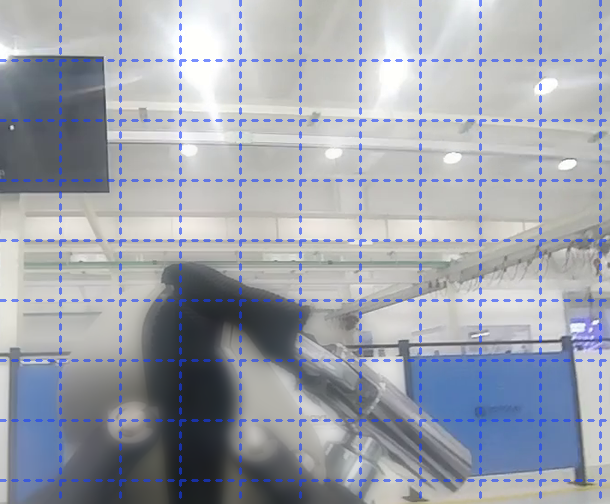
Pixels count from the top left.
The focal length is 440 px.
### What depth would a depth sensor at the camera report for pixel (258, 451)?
About 8 centimeters.

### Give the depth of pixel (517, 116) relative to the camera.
Maybe 595 centimeters.

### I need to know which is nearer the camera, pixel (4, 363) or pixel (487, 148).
Pixel (4, 363) is closer to the camera.

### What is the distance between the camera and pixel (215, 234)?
About 613 centimeters from the camera.

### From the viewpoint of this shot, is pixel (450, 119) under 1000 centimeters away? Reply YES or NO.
YES.

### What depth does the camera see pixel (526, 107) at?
Estimated at 589 centimeters.

